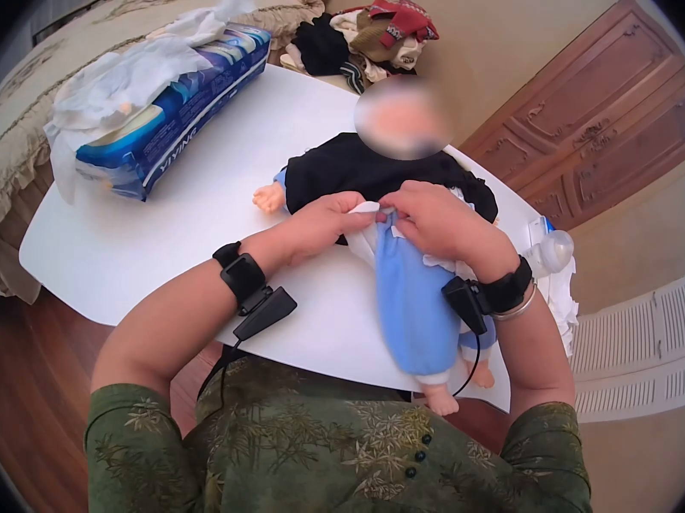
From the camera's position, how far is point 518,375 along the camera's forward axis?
23.2cm

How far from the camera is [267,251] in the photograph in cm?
24.4

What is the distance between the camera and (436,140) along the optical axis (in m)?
0.331

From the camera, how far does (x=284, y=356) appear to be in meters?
0.283

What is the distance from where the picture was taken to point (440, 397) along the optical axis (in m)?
0.286

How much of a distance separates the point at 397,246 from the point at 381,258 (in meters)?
0.025

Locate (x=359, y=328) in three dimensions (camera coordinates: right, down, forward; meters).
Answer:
(0.021, 0.089, 0.317)

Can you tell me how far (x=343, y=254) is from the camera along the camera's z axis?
33.0 cm

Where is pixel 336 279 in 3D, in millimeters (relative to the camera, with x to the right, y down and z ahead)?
(-8, 28, 323)

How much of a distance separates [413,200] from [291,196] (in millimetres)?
140

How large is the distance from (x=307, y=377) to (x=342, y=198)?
255mm

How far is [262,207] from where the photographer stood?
30.2 cm

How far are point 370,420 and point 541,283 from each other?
54.2 centimetres

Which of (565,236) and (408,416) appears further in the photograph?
(565,236)

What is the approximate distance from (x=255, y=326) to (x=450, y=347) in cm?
22.8

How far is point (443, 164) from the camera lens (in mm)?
332

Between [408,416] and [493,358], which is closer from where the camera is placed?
[408,416]

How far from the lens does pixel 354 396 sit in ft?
1.118

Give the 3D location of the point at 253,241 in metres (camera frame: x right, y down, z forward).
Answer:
(-0.086, -0.015, 0.245)

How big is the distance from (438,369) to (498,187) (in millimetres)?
570
